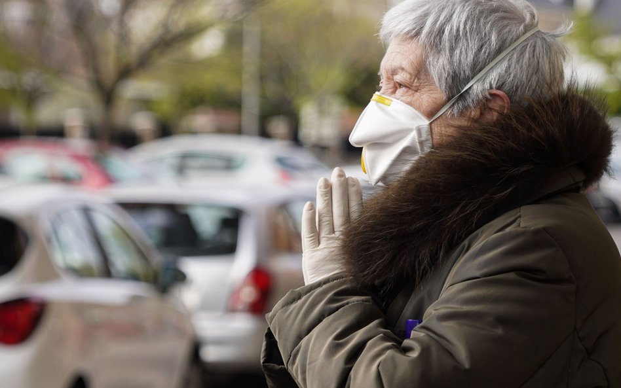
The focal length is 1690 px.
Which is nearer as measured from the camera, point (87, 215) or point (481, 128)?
point (481, 128)

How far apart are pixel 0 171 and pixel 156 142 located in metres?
49.5

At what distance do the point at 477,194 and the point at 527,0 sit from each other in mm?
876

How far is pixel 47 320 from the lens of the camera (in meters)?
7.40

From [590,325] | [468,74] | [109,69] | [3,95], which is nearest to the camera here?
[590,325]

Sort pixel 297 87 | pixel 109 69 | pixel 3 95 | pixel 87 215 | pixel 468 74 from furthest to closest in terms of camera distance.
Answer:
pixel 297 87
pixel 3 95
pixel 109 69
pixel 87 215
pixel 468 74

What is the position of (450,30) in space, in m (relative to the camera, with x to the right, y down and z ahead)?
(0.30, -0.35, 3.63)

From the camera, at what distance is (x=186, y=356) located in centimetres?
1050

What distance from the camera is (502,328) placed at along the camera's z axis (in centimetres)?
295

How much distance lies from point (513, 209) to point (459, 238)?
5.2 inches

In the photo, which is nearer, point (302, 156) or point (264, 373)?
point (264, 373)

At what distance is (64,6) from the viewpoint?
2862cm

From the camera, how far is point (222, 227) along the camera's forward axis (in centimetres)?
1334

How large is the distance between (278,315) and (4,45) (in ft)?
119

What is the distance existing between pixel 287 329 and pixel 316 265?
0.24 m

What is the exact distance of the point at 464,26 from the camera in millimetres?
3613

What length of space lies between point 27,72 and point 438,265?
147 ft

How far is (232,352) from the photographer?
12.5 m

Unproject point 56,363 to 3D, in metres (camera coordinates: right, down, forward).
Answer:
(-1.10, 0.73, 7.30)

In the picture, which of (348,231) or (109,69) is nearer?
(348,231)

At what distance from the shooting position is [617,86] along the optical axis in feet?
219

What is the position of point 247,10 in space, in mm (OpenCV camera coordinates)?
(-1093, -3182, 29250)

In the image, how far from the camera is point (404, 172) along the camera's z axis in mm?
3670
